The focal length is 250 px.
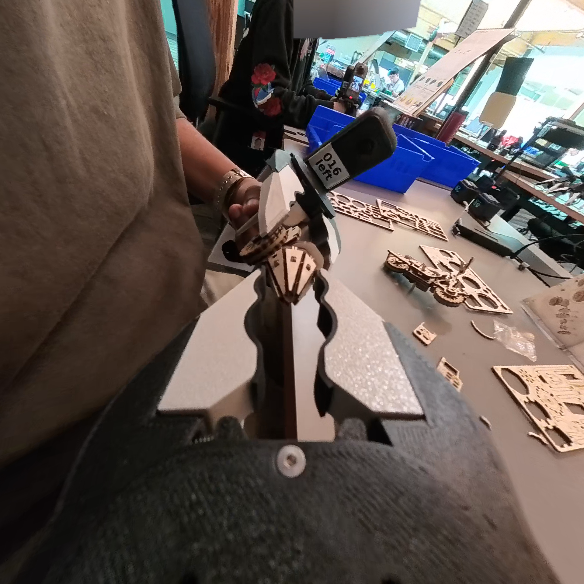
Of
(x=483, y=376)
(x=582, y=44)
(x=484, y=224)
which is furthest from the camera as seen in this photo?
(x=582, y=44)

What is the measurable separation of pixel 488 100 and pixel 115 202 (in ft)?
10.757

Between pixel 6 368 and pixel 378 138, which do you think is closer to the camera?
pixel 6 368

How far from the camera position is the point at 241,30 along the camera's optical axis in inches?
62.58

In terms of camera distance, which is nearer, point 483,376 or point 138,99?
point 138,99

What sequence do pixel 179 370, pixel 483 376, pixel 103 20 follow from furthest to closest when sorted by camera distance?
pixel 483 376 > pixel 103 20 > pixel 179 370

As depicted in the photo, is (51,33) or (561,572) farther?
(561,572)

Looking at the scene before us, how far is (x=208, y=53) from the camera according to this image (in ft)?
3.703

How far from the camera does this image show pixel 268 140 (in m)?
1.043

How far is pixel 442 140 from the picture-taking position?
1.050 metres

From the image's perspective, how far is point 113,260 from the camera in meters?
0.176

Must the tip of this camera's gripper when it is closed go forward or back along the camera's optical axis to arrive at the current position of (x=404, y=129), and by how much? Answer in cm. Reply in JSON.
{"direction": "forward", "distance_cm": 78.9}

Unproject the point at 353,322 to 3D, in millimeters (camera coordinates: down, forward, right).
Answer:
(12, 92, 23)

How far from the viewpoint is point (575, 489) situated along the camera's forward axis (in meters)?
0.220

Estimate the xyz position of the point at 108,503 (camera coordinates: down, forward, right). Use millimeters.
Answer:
(38, 44, -33)

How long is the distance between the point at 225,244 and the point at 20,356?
0.194 meters

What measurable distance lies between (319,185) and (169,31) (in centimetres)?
349.5

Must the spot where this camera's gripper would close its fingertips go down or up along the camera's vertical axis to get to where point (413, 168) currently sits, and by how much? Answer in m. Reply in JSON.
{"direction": "up", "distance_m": 0.304}

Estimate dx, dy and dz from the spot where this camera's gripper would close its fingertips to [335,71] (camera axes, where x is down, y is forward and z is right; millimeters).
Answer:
(-2031, 2121, 402)

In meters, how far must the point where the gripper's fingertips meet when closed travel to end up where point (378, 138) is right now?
0.164

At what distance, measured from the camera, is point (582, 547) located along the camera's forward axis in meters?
0.188

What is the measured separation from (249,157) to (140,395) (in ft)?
3.918

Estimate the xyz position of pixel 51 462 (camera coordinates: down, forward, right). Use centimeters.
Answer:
(9.0, 12.9, -12.7)

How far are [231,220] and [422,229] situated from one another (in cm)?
46.1

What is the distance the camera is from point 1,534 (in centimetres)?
11.8

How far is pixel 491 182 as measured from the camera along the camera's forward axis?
755mm

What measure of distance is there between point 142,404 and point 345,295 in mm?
81
